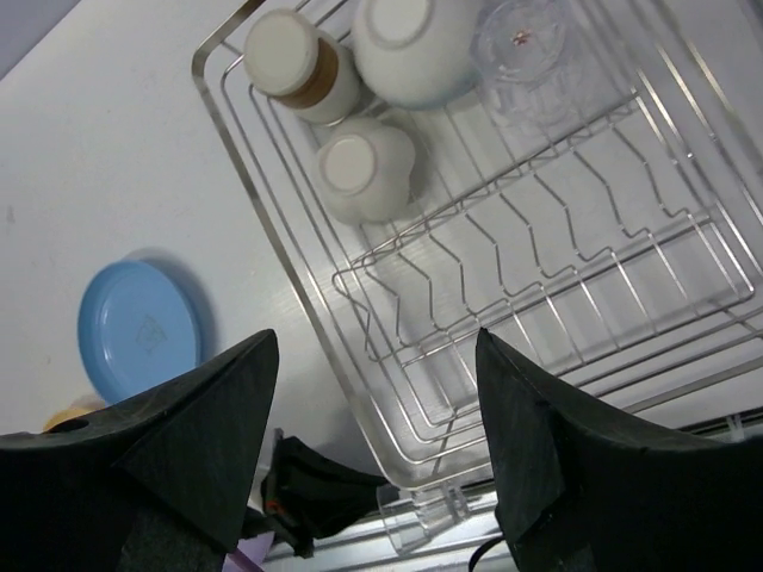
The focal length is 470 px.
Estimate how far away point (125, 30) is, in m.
0.567
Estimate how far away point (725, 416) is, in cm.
36.9
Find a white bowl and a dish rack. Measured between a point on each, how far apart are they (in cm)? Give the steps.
White bowl: at (364, 166), depth ≈ 39.2 cm
Dish rack: at (597, 237), depth ≈ 39.0 cm
Gap in the image plane ≈ 20.5 cm
Depth gap = 39.2 - 39.0 = 0.2 cm
Total distance = √(gap in the image plane² + depth gap²) = √(20.5² + 0.2²) = 20.5 cm
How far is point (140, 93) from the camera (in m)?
0.566
